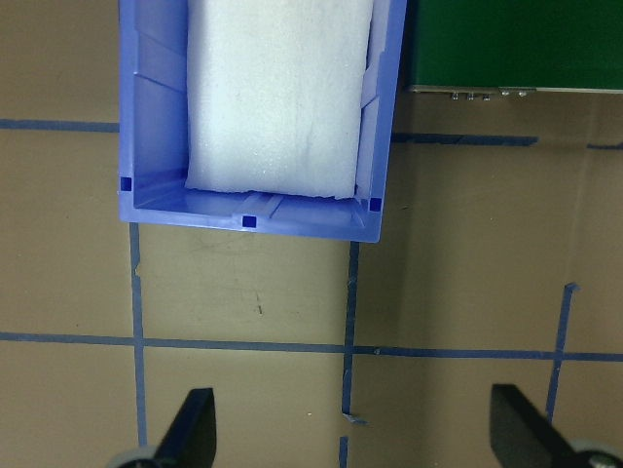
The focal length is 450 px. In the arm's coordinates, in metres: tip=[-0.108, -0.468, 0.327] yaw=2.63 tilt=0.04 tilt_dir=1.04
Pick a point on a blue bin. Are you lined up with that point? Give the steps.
Blue bin: at (154, 195)
Spot straight below the gripper: (327, 240)
Gap right in the image ≈ -0.147 m
Gap up in the image ≈ 0.060 m
Image right, in the arm's axes = (cos(yaw), sin(yaw)) = (cos(2.63), sin(2.63)) = (-0.872, 0.490)
Image up, in the arm's axes = (-sin(yaw), cos(yaw)) = (-0.490, -0.872)
Move = gap right * image right + gap up * image up = -0.147 * (-0.872, 0.490) + 0.060 * (-0.490, -0.872) = (0.099, -0.124) m
Target = tip + move = (-0.108, -0.468) + (0.099, -0.124) = (-0.009, -0.592) m
Distance to move = sqrt(0.099^2 + (-0.124)^2) = 0.159 m
Lined up (within 0.02 m)? 0.159 >= 0.02, so no
